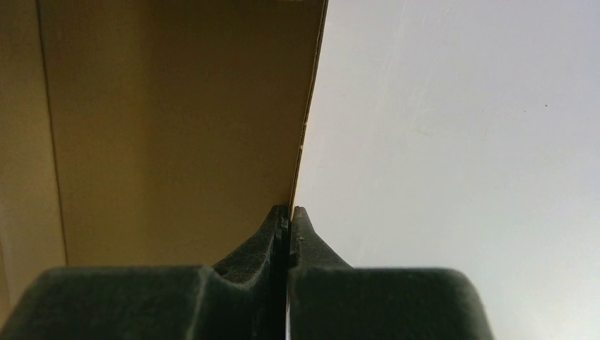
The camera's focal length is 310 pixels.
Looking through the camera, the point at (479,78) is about 19 in away.
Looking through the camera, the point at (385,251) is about 24 in away.
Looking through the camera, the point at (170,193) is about 7 in away.
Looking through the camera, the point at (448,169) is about 22 in away.
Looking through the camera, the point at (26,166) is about 7 in away.
